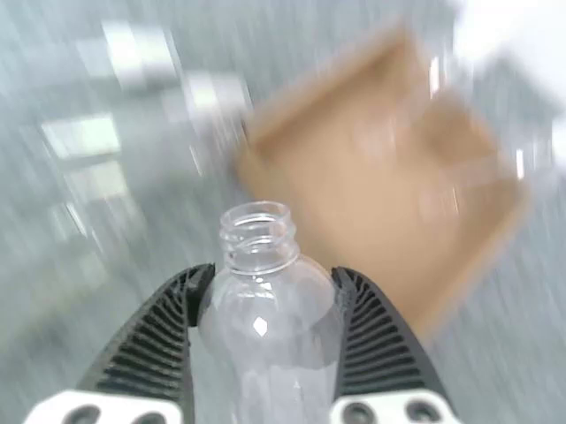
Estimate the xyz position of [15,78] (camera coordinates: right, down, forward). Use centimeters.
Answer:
(-17.1, -8.4, 24.7)

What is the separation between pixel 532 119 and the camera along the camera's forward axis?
38.9cm

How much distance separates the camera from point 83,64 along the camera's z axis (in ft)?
0.860

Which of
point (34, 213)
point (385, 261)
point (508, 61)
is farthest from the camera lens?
point (508, 61)

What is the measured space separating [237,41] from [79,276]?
20.0cm

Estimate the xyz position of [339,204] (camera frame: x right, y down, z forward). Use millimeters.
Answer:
(35, -6, 293)

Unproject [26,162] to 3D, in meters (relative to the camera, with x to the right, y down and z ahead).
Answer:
(-0.157, -0.030, 0.237)

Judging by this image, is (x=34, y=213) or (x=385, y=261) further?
(x=385, y=261)

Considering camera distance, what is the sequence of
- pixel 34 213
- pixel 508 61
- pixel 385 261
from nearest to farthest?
pixel 34 213
pixel 385 261
pixel 508 61

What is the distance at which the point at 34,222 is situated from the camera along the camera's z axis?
0.231 m

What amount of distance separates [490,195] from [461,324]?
99mm

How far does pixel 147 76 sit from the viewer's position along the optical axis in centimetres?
27.3

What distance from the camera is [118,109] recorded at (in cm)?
26.2

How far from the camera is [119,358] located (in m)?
0.090

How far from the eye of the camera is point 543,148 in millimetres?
382

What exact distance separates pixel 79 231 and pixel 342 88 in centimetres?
21.2

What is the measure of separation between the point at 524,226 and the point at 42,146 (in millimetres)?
370

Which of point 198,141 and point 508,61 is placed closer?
point 198,141

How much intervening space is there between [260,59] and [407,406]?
28.0 cm

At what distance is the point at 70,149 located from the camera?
0.246 meters

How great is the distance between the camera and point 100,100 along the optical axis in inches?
10.22

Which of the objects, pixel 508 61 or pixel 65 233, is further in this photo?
pixel 508 61

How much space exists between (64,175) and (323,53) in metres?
0.213
